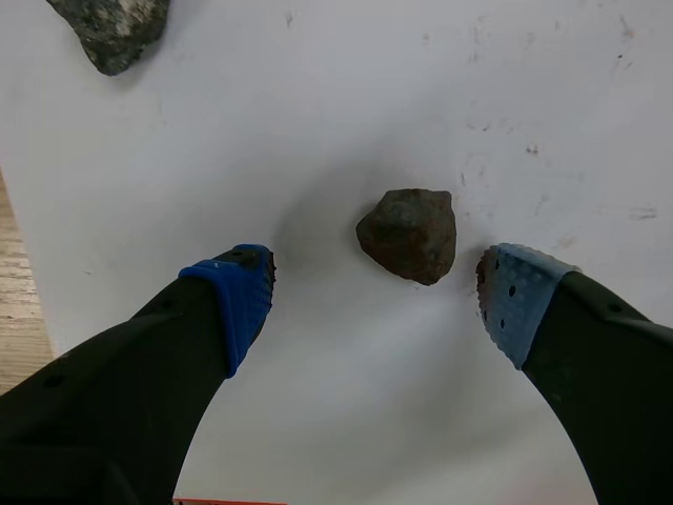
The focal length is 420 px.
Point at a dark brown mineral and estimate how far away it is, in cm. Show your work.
Position in the image: (409, 235)
Opposite edges: (355, 230), (456, 240)
Span in the image = √((456 - 355)² + (240 - 230)²) = 101 px
Actual span ≈ 2.6 cm
Depth = focal length × actual span / span in the image = 420 × 2.6 / 101 = 10.8 cm
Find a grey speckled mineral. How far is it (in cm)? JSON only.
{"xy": [110, 25], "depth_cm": 8.3}
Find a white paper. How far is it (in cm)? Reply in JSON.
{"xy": [442, 95], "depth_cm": 10.0}
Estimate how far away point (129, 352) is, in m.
0.072
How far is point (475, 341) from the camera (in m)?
0.130
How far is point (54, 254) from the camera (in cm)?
12.4
